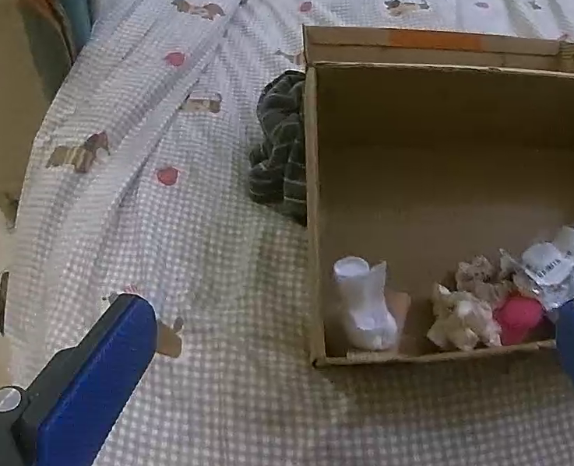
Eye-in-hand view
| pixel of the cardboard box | (x=487, y=165) |
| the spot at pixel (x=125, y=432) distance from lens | 28.9 cm |
